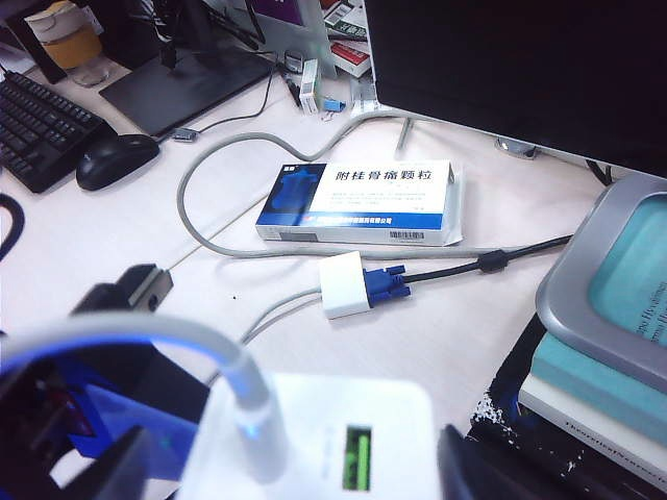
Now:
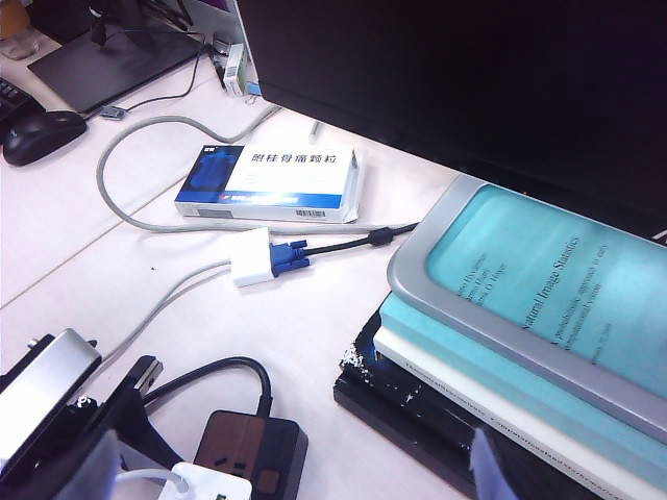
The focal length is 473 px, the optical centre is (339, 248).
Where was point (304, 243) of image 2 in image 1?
[402, 268]
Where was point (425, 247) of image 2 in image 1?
[585, 273]
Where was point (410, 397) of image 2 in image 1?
[571, 465]
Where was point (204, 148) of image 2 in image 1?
[284, 167]
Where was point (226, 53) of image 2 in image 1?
[299, 70]
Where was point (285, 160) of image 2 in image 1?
[373, 178]
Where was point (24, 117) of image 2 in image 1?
[97, 141]
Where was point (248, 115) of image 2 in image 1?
[327, 131]
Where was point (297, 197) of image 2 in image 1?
[390, 217]
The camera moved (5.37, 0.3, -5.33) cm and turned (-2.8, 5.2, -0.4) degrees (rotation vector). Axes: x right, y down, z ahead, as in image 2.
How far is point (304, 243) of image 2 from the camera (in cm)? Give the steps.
Match in image 1: (402, 268)
Lens distortion: small
Without the rotation = (402, 268) rotated by (2.8, -5.2, 0.4) degrees = (359, 245)
Parallax in x = 359 - 304 = 55 px
Pixels from centre = 359 - 339 = 20 px
Depth = (focal length * move right - pixels from centre * move ahead) / parallax = (473 * 5.37 - 20 * (-5.33)) / 55 = (2540.01 - (-106.6)) / 55 = 2646.61 / 55 = 48.1 cm
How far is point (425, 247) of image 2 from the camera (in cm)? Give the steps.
Match in image 1: (585, 273)
Lens distortion: small
Without the rotation = (585, 273) rotated by (2.8, -5.2, 0.4) degrees = (532, 251)
Parallax in x = 532 - 425 = 107 px
Pixels from centre = 532 - 339 = 193 px
Depth = (focal length * move right - pixels from centre * move ahead) / parallax = (473 * 5.37 - 193 * (-5.33)) / 107 = (2540.01 - (-1028.69)) / 107 = 3568.7 / 107 = 33.4 cm
